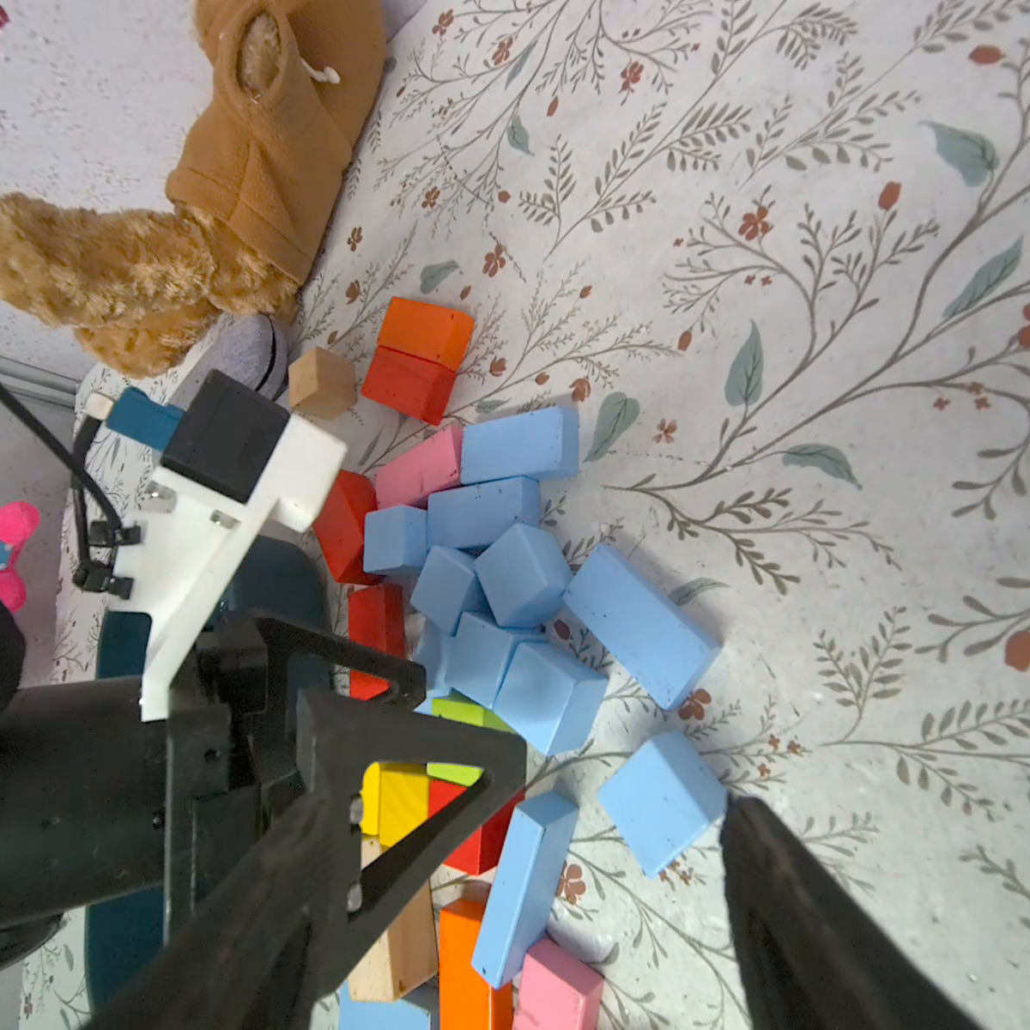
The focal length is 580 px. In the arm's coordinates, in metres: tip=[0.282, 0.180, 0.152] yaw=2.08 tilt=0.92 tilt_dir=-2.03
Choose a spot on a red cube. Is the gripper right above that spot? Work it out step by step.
Red cube: at (378, 602)
Spot straight below the gripper: (770, 745)
Offset right in the picture ≈ -0.194 m
Offset up in the picture ≈ 0.055 m
Picture right, in the arm's axes = (cos(yaw), sin(yaw)) = (cos(2.08), sin(2.08)) = (-0.487, 0.873)
Picture up, in the arm's axes = (-sin(yaw), cos(yaw)) = (-0.873, -0.487)
Move = offset right × picture right + offset up × picture up = -0.194 × (-0.487, 0.873) + 0.055 × (-0.873, -0.487) = (0.046, -0.196) m
Goal = tip + move = (0.282, 0.180) + (0.046, -0.196) = (0.328, -0.016) m
Distance to move = √(0.046² + (-0.196)²) = 0.201 m
Lined up (within 0.02 m)? 0.201 ≥ 0.02, so no
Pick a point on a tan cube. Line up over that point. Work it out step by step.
Tan cube: at (322, 373)
Spot straight below the gripper: (770, 745)
Offset right in the picture ≈ -0.239 m
Offset up in the picture ≈ 0.188 m
Picture right, in the arm's axes = (cos(yaw), sin(yaw)) = (cos(2.08), sin(2.08)) = (-0.487, 0.873)
Picture up, in the arm's axes = (-sin(yaw), cos(yaw)) = (-0.873, -0.487)
Move = offset right × picture right + offset up × picture up = -0.239 × (-0.487, 0.873) + 0.188 × (-0.873, -0.487) = (-0.048, -0.300) m
Goal = tip + move = (0.282, 0.180) + (-0.048, -0.300) = (0.234, -0.120) m
Distance to move = √((-0.048)² + (-0.300)²) = 0.304 m
Already lined up (within 0.02 m)? 0.304 ≥ 0.02, so no
